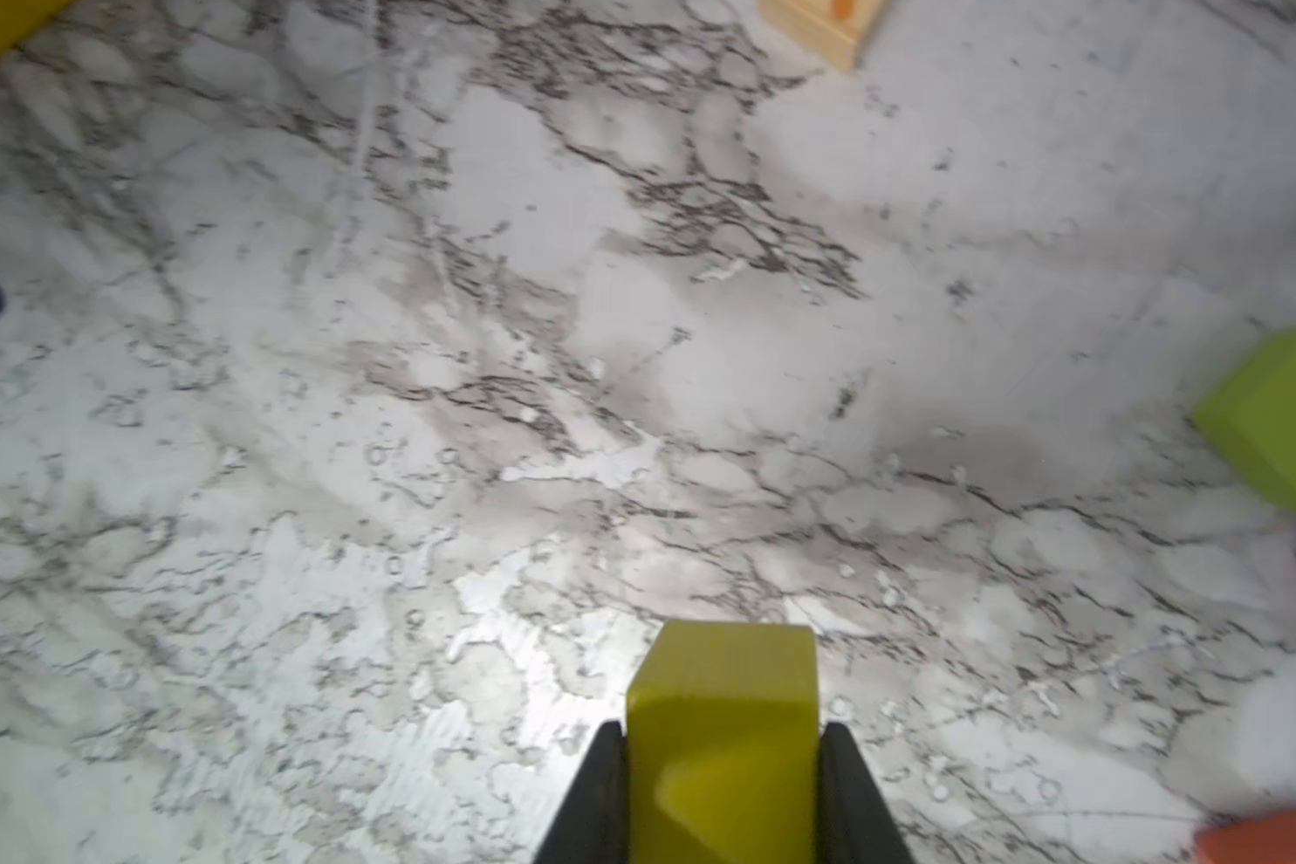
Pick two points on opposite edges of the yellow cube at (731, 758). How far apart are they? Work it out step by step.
Real size ≈ 2.8 cm
Endpoints: (630, 756), (816, 761)
Size in pixels = √((816 − 630)² + (761 − 756)²) = 186 px
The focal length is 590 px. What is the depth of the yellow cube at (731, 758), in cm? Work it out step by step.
Depth = focal length × real size / size in pixels = 590 × 2.8 / 186 = 8.9 cm
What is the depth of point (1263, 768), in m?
0.154
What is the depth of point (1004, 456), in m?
0.158
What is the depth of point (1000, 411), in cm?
15.8
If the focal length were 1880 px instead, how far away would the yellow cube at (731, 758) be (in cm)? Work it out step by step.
Depth = focal length × real size / size in pixels = 1880 × 2.8 / 186 = 28.3 cm
